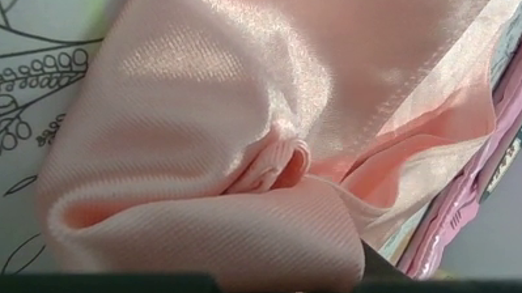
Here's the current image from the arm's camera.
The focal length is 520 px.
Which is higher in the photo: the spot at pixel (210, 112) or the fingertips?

The spot at pixel (210, 112)

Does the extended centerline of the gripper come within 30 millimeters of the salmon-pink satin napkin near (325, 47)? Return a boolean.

False

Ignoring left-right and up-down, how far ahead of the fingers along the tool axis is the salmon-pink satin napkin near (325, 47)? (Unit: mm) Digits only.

6

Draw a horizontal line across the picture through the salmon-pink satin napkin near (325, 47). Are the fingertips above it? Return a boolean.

False

